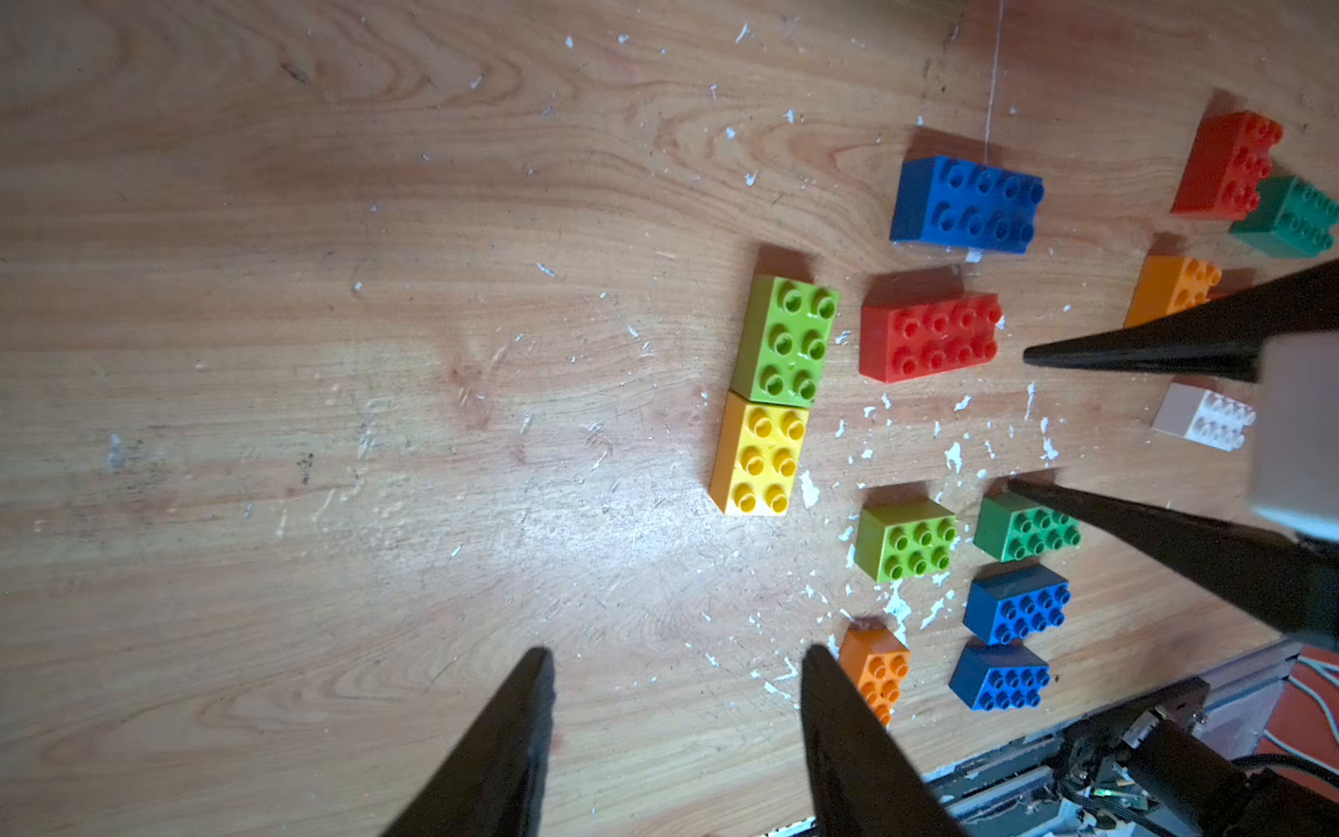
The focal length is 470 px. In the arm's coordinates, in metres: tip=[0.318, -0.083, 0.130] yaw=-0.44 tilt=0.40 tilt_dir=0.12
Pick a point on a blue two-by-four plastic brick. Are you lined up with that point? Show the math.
Blue two-by-four plastic brick: pixel (964, 204)
Going straight down, the gripper lands at: (583, 463)
Offset right in the picture ≈ 0.168 m
Offset up in the picture ≈ 0.101 m
Picture right, in the arm's axes = (cos(yaw), sin(yaw)) = (cos(-0.44), sin(-0.44)) = (0.905, -0.426)
Picture up, in the arm's axes = (-sin(yaw), cos(yaw)) = (0.426, 0.905)
Move = offset right × picture right + offset up × picture up = 0.168 × (0.905, -0.426) + 0.101 × (0.426, 0.905) = (0.195, 0.020) m
New position = tip + move = (0.318, -0.083) + (0.195, 0.020) = (0.513, -0.063) m
Length of the move = √(0.195² + 0.020²) = 0.196 m
Lined up (within 0.02 m)? 0.196 ≥ 0.02, so no
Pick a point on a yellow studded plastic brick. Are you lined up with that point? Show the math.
Yellow studded plastic brick: pixel (760, 428)
Going straight down, the gripper lands at: (583, 463)
Offset right in the picture ≈ 0.073 m
Offset up in the picture ≈ 0.013 m
Picture right, in the arm's axes = (cos(yaw), sin(yaw)) = (cos(-0.44), sin(-0.44)) = (0.905, -0.426)
Picture up, in the arm's axes = (-sin(yaw), cos(yaw)) = (0.426, 0.905)
Move = offset right × picture right + offset up × picture up = 0.073 × (0.905, -0.426) + 0.013 × (0.426, 0.905) = (0.072, -0.019) m
New position = tip + move = (0.318, -0.083) + (0.072, -0.019) = (0.390, -0.102) m
Length of the move = √(0.072² + (-0.019)²) = 0.074 m
Lined up (within 0.02 m)? 0.074 ≥ 0.02, so no
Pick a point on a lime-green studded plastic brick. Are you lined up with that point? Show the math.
Lime-green studded plastic brick: pixel (792, 309)
Going straight down, the gripper lands at: (583, 463)
Offset right in the picture ≈ 0.083 m
Offset up in the picture ≈ 0.060 m
Picture right, in the arm's axes = (cos(yaw), sin(yaw)) = (cos(-0.44), sin(-0.44)) = (0.905, -0.426)
Picture up, in the arm's axes = (-sin(yaw), cos(yaw)) = (0.426, 0.905)
Move = offset right × picture right + offset up × picture up = 0.083 × (0.905, -0.426) + 0.060 × (0.426, 0.905) = (0.101, 0.019) m
New position = tip + move = (0.318, -0.083) + (0.101, 0.019) = (0.419, -0.064) m
Length of the move = √(0.101² + 0.019²) = 0.103 m
Lined up (within 0.02 m)? 0.103 ≥ 0.02, so no
